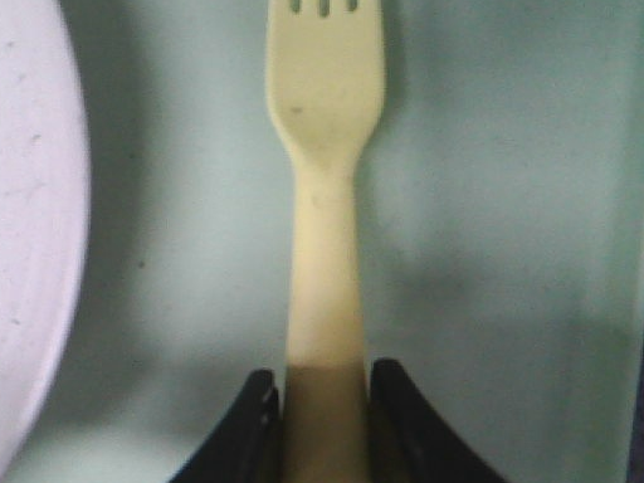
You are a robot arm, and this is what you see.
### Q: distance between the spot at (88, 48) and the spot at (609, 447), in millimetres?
Estimated: 149 mm.

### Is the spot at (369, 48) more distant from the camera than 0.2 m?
No

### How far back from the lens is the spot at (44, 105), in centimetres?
I'd say 13 cm.

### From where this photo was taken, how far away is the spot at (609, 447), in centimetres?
The spot at (609, 447) sits about 14 cm away.

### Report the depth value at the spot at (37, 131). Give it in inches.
That's 5 in.

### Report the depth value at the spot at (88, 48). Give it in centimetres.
Approximately 14 cm.

